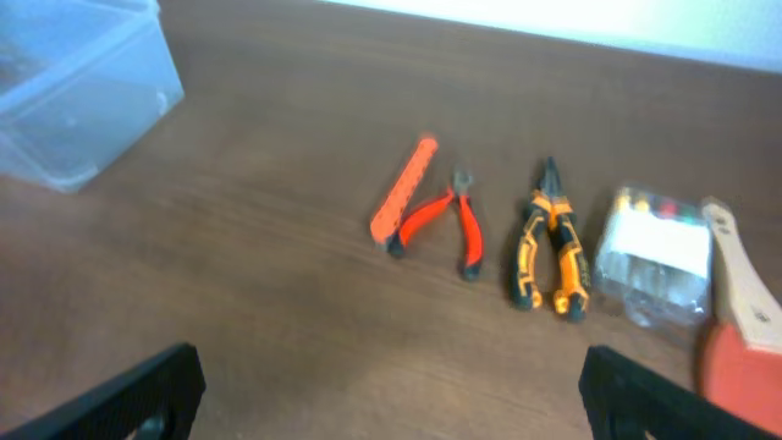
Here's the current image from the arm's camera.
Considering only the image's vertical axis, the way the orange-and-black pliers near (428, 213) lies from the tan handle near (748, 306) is up.
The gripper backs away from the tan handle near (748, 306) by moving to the left.
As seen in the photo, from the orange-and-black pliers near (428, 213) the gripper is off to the left.
